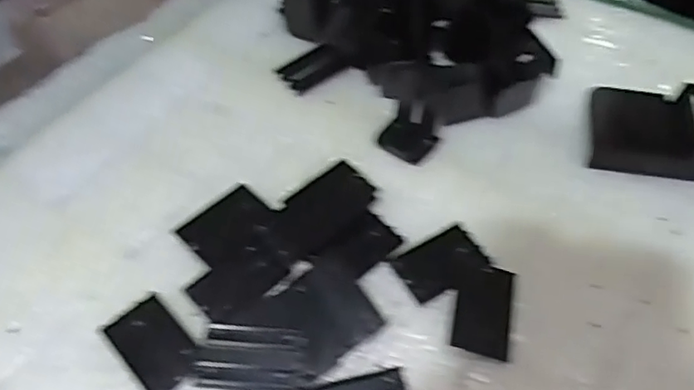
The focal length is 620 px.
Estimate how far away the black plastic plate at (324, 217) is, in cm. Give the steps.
Edges: (279, 248), (364, 178)
True span ≈ 6.9 cm
Span in the image = sqrt((364 - 279)^2 + (248 - 178)^2) = 110 px
Depth = focal length * true span / span in the image = 620 * 6.9 / 110 = 38.9 cm
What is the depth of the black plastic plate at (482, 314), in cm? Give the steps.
Edges: (492, 267), (480, 355)
True span ≈ 5.0 cm
Span in the image = sqrt((492 - 480)^2 + (355 - 267)^2) = 89 px
Depth = focal length * true span / span in the image = 620 * 5.0 / 89 = 34.8 cm
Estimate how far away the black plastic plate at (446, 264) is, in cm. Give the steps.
Edges: (405, 284), (477, 245)
True span ≈ 4.9 cm
Span in the image = sqrt((477 - 405)^2 + (284 - 245)^2) = 82 px
Depth = focal length * true span / span in the image = 620 * 4.9 / 82 = 37.0 cm
